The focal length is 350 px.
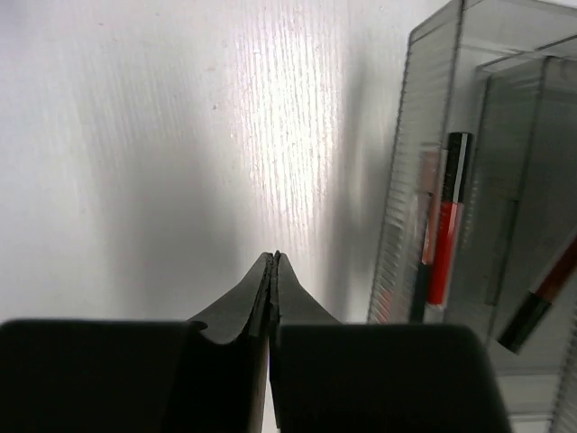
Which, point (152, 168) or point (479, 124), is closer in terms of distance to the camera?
point (152, 168)

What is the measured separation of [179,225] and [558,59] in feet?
0.846

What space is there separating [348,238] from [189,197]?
0.390ft

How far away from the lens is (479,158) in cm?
26.6

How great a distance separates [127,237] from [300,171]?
12.8 cm

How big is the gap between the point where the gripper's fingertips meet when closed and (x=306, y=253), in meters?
0.115

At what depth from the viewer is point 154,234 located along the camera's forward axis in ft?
0.801

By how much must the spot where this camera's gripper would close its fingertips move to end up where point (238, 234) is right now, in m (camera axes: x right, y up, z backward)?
(-0.030, 0.008, -0.103)

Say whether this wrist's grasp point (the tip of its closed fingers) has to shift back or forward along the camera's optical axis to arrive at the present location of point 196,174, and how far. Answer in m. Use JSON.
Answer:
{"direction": "forward", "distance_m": 0.091}

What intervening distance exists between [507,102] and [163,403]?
291 mm

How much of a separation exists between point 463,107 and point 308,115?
116mm

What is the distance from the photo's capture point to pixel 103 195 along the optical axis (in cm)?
23.4

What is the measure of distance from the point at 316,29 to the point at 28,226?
0.232m

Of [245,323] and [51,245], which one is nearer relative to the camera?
[245,323]

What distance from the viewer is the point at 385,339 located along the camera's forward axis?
0.033 m

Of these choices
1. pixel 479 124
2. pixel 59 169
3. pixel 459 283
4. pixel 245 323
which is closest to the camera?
pixel 245 323

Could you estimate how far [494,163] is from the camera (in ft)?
0.854

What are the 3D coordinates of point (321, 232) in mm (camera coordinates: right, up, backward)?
(24, -8, -261)

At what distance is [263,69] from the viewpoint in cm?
23.4

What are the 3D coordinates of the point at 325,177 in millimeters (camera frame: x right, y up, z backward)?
(26, 32, -254)

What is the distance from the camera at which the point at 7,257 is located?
9.17 inches

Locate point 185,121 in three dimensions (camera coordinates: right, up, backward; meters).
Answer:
(-0.069, 0.067, -0.233)

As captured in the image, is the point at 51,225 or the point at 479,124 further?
the point at 479,124

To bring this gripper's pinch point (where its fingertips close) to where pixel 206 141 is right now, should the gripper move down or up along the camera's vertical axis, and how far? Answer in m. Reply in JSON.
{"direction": "up", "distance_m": 0.071}

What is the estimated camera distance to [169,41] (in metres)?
0.222

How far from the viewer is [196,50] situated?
22.6 cm

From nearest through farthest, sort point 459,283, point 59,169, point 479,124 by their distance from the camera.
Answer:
point 59,169 < point 479,124 < point 459,283
